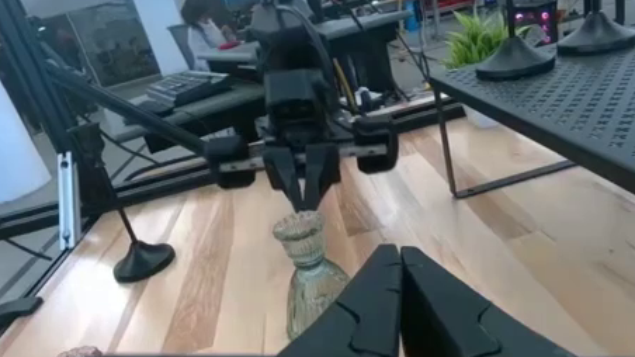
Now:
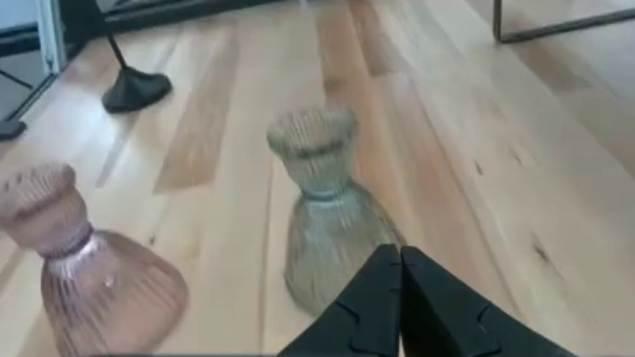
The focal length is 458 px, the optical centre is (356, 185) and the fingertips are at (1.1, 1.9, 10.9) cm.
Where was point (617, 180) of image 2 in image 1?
[554, 315]
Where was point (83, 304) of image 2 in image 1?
out of view
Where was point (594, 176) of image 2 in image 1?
[536, 313]
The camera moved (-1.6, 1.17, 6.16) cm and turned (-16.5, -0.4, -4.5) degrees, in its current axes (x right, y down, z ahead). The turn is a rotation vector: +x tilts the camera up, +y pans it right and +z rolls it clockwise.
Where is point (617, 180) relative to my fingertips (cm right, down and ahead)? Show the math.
Same point in image 1: (554, 315)
Lens distortion: small
Corrected for the turn = (554, 315) rotated by (16.5, 0.4, 4.5) degrees = (544, 195)
Parallax in x = 544 - 617 = -73 px
Pixels from centre = 544 - 356 = 188 px
Depth = (focal length * move right - pixels from centre * move ahead) / parallax = (458 * (-1.6) - 188 * 6.16) / (-73) = (-732.8 - 1158.08) / (-73) = -1890.88 / (-73) = 25.9 cm
Right of the camera = (x - centre x) * depth / focal length = (617 - 356) * 25.9 / 458 = 14.8 cm
Down from the camera = (y - centre y) * depth / focal length = (180 - 185) * 25.9 / 458 = -0.3 cm
Offset = (right, down, depth) - fingertips = (14.8, -0.3, 25.9) - (1.1, 1.9, 10.9) = (13.7, -2.2, 15.0) cm
Is that point where the fingertips would close? no
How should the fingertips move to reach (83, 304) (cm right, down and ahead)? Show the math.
Same point in image 1: out of view, so can't triangulate
Depth by eye ≈ 21.4 cm
Right of the camera = (x - centre x) * depth / focal length = (83 - 356) * 21.4 / 458 = -12.8 cm
Down from the camera = (y - centre y) * depth / focal length = (304 - 185) * 21.4 / 458 = 5.6 cm
Offset = (right, down, depth) - fingertips = (-12.8, 5.6, 21.4) - (1.1, 1.9, 10.9) = (-13.9, 3.7, 10.5) cm
Is that point where the fingertips would close? no
